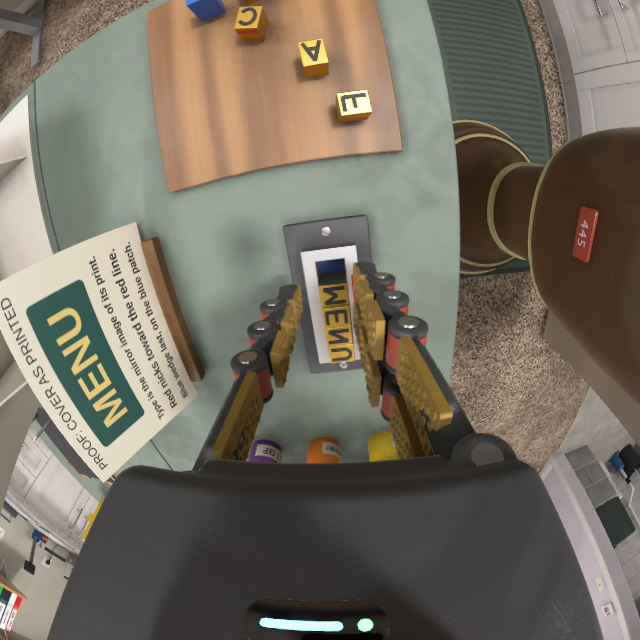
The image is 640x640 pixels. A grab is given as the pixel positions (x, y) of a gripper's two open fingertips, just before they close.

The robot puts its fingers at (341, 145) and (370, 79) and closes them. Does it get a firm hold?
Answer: Yes

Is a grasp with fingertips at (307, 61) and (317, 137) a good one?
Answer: No

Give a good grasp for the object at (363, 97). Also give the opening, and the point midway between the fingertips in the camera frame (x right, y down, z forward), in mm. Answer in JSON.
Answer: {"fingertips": [[322, 113], [382, 106]], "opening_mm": 45, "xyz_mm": [24, -157, 180]}

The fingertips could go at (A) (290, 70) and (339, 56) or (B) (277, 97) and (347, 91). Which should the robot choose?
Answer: A

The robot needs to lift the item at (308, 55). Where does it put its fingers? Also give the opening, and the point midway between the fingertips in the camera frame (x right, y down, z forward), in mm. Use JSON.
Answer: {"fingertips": [[288, 67], [341, 58]], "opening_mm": 40, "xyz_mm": [-4, -193, 162]}

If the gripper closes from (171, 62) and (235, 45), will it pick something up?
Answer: No

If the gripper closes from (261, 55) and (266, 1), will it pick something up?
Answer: Yes

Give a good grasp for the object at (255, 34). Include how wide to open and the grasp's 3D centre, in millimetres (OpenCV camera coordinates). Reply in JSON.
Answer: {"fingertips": [[230, 28], [279, 29]], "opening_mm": 41, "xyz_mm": [-51, -228, 146]}

